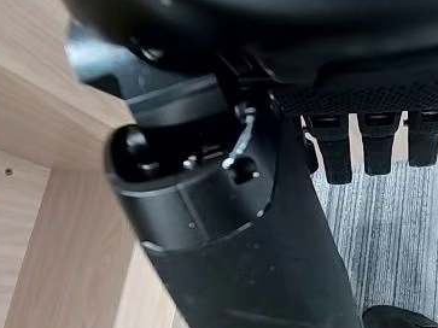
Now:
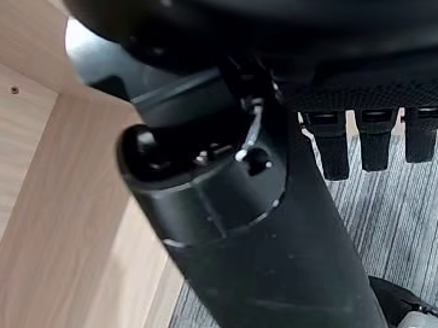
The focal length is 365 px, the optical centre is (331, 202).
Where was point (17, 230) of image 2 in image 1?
[21, 309]
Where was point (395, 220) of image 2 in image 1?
[396, 243]
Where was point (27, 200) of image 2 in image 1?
[28, 277]
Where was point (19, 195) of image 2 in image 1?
[20, 274]
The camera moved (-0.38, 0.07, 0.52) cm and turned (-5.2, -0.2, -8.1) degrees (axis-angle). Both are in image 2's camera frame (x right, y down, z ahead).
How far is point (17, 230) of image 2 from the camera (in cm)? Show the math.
Match in image 1: (21, 309)
Lens distortion: small
Corrected for the turn = (21, 309) rotated by (5.2, 0.2, 8.1) degrees = (19, 230)
Parallax in x = 19 - 17 = 2 px, too small to triangulate
Depth ≈ 64.2 cm
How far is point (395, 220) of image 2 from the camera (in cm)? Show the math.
Match in image 1: (396, 243)
Lens distortion: small
Corrected for the turn = (396, 243) rotated by (5.2, 0.2, 8.1) degrees = (393, 219)
Parallax in x = 393 - 395 = -2 px, too small to triangulate
Depth ≈ 60.5 cm
